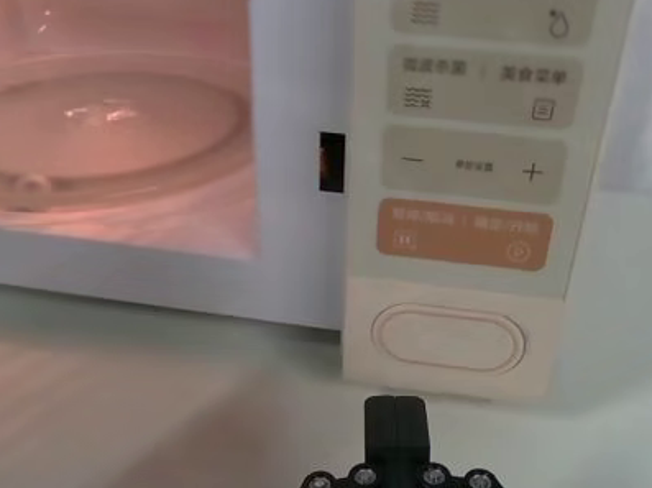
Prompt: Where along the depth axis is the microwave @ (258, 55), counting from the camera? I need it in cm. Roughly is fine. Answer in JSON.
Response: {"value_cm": 21}

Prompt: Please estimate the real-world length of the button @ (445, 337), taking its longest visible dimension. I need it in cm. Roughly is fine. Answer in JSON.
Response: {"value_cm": 6}

